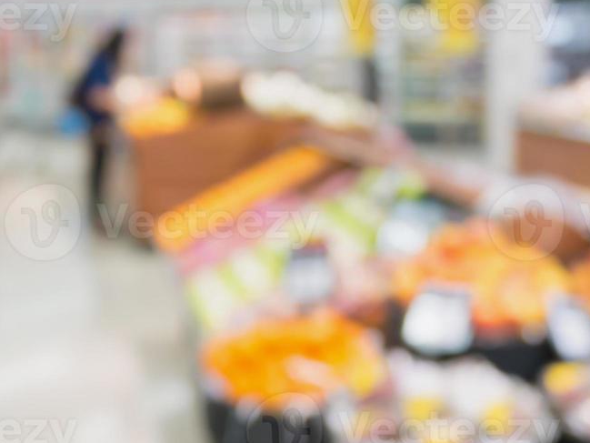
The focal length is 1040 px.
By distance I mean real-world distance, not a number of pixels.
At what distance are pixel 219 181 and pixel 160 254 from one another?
0.75 m

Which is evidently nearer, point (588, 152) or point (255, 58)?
point (588, 152)

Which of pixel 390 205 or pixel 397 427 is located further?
pixel 390 205

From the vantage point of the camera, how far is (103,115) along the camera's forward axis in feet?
29.3

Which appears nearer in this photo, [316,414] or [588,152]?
[316,414]

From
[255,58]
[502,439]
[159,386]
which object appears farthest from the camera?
[255,58]

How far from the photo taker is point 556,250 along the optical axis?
4033 mm

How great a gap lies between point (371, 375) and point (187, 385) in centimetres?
231

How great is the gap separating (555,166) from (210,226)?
455cm

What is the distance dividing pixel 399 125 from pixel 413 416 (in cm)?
1225

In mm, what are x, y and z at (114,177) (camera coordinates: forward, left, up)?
(11158, 1946, 468)

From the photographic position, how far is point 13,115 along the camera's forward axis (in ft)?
54.8

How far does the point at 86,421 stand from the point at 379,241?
1.53 meters

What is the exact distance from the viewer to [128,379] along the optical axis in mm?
5111

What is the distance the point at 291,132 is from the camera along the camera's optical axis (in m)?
8.06

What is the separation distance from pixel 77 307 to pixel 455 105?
30.2 ft

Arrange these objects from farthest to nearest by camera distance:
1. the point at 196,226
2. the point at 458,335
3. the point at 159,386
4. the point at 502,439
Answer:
the point at 196,226 → the point at 159,386 → the point at 458,335 → the point at 502,439

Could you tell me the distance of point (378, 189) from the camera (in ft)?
18.5

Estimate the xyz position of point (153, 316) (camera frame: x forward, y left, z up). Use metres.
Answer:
(6.30, 0.86, -0.58)

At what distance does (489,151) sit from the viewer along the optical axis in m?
9.87

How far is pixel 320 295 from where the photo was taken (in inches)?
153

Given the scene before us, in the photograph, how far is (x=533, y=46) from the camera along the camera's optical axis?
9378mm

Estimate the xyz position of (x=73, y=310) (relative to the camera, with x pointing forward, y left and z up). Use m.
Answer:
(6.42, 1.38, -0.55)
